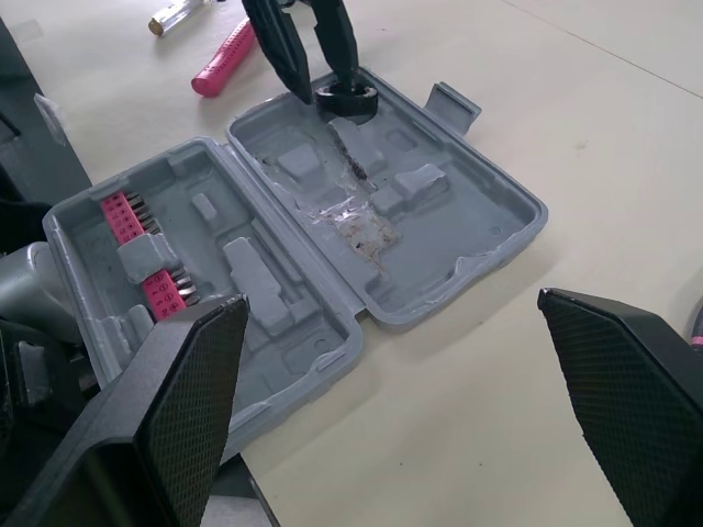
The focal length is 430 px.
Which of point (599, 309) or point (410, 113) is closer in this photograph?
point (599, 309)

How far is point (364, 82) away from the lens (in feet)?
1.055

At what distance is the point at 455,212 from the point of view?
264mm

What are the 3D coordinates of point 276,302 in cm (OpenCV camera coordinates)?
(-4.1, 2.0, 22.7)

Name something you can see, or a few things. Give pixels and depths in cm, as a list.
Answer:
- tape roll (348, 105): 30.6 cm

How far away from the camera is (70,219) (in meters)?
0.273

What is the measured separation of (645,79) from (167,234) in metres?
0.380

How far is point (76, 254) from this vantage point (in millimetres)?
261

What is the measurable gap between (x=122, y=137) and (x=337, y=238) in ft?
0.710

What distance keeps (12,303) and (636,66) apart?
20.90 inches

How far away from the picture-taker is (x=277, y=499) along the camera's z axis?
190 mm

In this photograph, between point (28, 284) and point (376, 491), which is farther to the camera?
point (28, 284)

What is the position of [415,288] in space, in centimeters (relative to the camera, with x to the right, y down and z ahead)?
(3.4, 1.3, 23.6)

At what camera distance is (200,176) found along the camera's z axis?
0.295 m

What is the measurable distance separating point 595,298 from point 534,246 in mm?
180

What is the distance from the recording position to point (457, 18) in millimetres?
416

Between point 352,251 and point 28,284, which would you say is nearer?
point 352,251

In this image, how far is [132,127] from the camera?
0.346m
